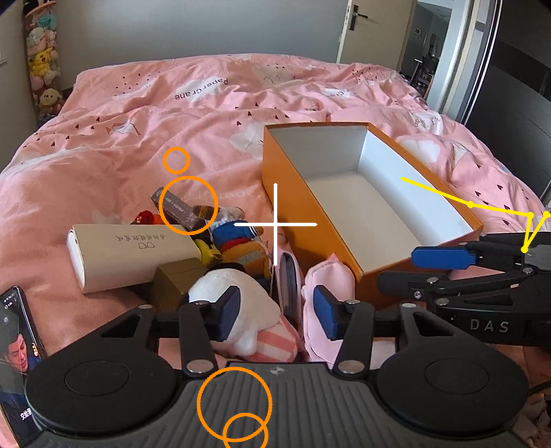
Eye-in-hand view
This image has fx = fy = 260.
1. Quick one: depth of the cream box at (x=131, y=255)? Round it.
Estimated at 21 centimetres.
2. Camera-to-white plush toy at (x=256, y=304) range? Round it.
About 20 centimetres.
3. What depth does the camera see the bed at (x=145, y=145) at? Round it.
44 centimetres, roughly.
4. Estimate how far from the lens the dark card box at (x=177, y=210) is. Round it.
Its depth is about 31 centimetres.
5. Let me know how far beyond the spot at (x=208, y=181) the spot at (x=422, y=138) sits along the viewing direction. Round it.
My estimate is 8 centimetres.
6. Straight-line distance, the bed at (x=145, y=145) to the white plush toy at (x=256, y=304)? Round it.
I'd say 41 centimetres.
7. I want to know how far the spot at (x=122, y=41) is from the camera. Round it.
117 centimetres, roughly.
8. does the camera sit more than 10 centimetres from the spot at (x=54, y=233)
yes
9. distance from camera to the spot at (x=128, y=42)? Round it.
Roughly 120 centimetres from the viewpoint.
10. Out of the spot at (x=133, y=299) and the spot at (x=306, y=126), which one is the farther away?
Probably the spot at (x=306, y=126).
